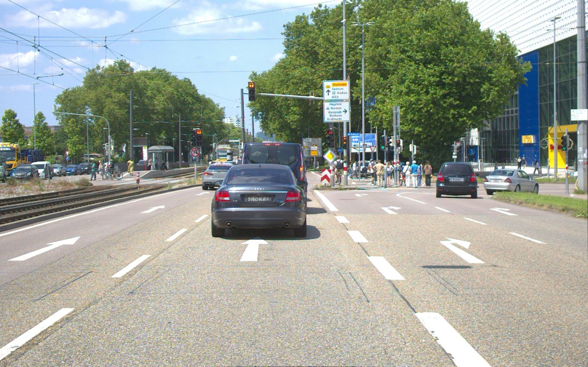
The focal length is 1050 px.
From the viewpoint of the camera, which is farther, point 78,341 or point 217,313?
point 217,313

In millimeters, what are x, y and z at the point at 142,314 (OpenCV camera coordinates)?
(-1464, 1313, 10279)

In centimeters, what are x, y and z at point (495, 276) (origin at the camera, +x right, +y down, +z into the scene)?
(269, 127, 1383)

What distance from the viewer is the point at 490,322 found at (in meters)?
9.93

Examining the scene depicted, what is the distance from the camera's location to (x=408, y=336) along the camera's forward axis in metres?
8.97

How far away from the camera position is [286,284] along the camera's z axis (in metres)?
12.7

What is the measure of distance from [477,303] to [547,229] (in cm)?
1283

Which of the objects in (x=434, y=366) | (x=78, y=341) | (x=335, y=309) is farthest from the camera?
(x=335, y=309)

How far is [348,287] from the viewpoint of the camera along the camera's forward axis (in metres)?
12.6

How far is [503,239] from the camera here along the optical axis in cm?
2045

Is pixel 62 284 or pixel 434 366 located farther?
pixel 62 284

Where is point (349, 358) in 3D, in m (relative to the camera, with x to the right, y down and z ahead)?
(0.44, 1.36, 8.04)

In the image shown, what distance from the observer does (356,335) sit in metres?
9.10

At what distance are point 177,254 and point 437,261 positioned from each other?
407 centimetres

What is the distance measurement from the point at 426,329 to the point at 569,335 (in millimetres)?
1249

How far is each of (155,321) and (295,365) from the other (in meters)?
2.42

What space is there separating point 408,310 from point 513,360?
278cm

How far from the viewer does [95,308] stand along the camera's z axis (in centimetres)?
1071

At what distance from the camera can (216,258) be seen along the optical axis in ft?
52.7

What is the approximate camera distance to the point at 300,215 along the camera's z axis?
64.0ft

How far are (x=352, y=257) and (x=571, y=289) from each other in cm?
451

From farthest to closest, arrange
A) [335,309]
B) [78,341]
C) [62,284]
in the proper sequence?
[62,284] > [335,309] > [78,341]

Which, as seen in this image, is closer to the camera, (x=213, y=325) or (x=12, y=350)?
(x=12, y=350)
